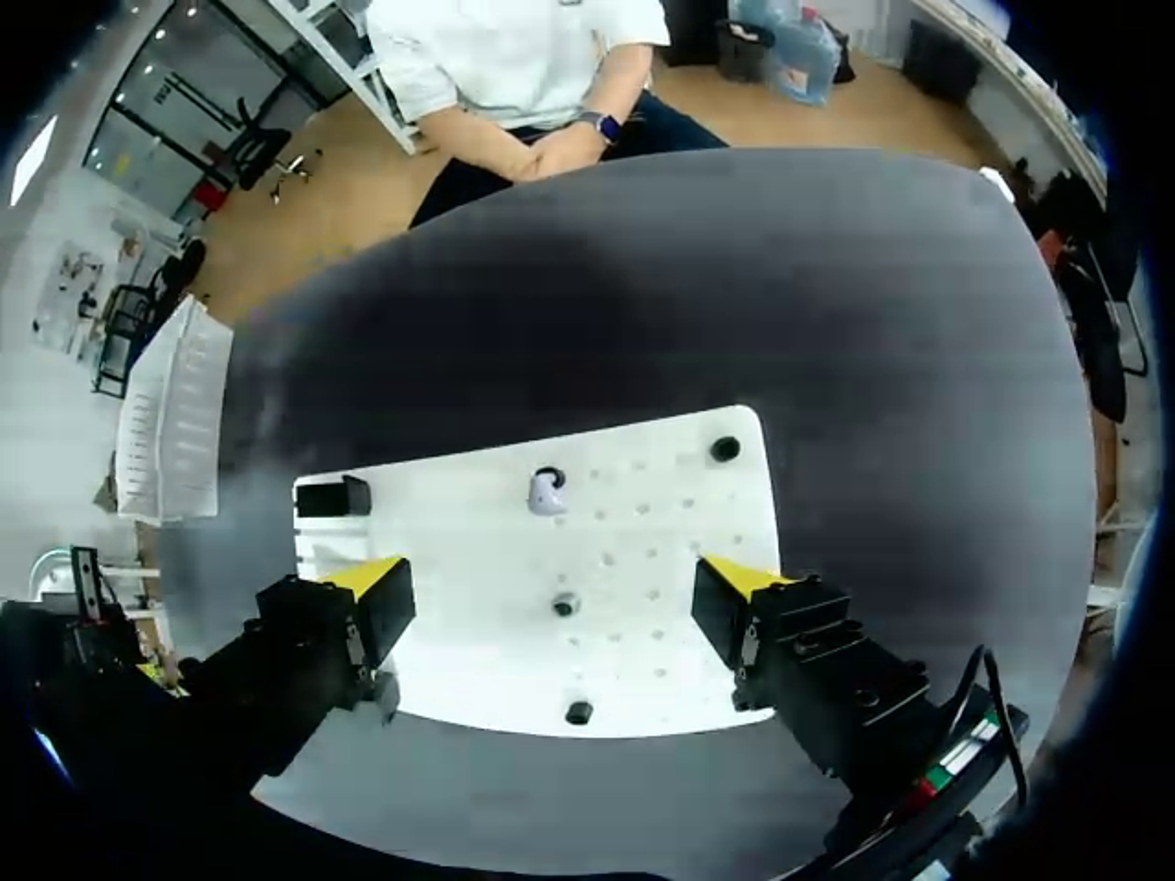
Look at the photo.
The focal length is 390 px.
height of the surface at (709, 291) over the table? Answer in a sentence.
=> Its height is 0 millimetres.
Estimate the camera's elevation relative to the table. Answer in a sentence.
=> The camera is at 185 millimetres.
